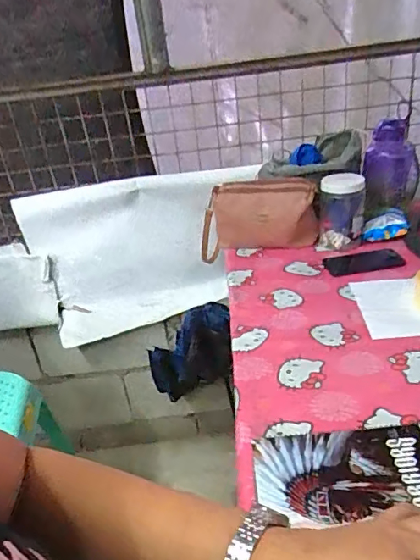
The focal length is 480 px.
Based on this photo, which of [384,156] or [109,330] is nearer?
[384,156]

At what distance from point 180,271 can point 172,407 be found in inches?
18.50

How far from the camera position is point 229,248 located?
1.19 meters

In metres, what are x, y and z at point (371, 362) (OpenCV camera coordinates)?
(0.258, 0.132, 0.758)

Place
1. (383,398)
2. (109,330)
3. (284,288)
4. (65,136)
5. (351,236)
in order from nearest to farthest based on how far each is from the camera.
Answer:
1. (383,398)
2. (284,288)
3. (351,236)
4. (65,136)
5. (109,330)

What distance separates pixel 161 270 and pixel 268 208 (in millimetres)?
369

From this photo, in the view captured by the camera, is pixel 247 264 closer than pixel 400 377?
No

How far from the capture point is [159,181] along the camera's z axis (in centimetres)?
126.5

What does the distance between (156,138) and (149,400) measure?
2.558ft

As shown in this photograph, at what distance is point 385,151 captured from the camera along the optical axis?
1.19 metres

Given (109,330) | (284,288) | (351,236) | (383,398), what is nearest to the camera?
(383,398)

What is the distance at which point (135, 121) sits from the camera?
123.6cm

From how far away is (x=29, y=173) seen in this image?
1256 mm

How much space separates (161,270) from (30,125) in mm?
470

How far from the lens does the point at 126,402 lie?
1.52 m

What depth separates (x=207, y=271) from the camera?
1.34 meters

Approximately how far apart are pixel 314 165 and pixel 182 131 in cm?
34.0

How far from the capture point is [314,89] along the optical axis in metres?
1.25

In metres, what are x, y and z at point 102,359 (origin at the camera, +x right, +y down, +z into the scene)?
(-0.322, 0.241, 1.434)

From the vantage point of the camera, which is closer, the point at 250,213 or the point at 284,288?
the point at 284,288

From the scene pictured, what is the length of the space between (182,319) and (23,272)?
0.45 m

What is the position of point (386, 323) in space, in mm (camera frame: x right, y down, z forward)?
(310, 77, 839)

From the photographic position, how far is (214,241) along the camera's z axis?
4.022ft
